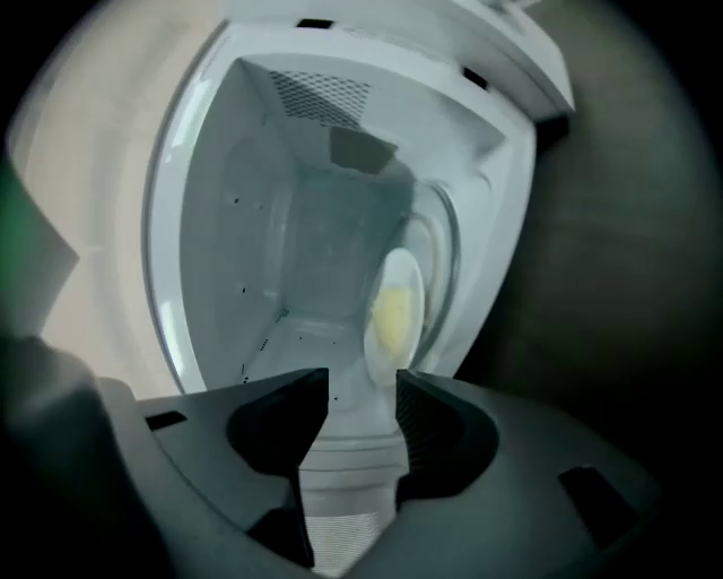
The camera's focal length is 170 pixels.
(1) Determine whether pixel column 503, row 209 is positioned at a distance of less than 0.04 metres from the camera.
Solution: nope
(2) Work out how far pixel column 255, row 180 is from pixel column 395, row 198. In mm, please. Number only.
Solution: 207
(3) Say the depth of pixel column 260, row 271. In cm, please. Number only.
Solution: 24.3
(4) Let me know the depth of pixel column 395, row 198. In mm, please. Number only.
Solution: 260
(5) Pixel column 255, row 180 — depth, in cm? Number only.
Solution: 16.1
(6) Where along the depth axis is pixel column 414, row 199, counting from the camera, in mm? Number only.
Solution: 197
